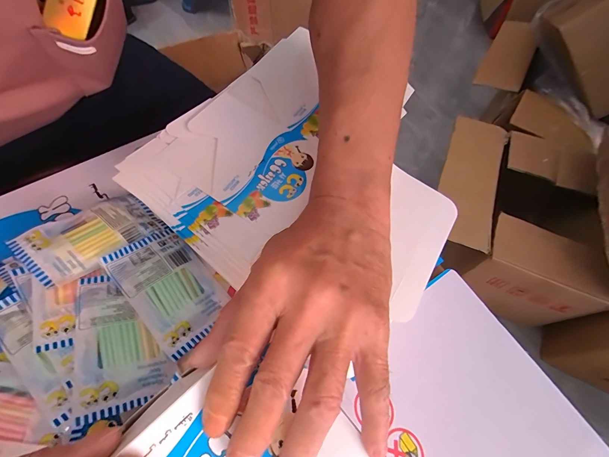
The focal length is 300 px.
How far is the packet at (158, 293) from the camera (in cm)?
25.5
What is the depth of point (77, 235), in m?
0.255
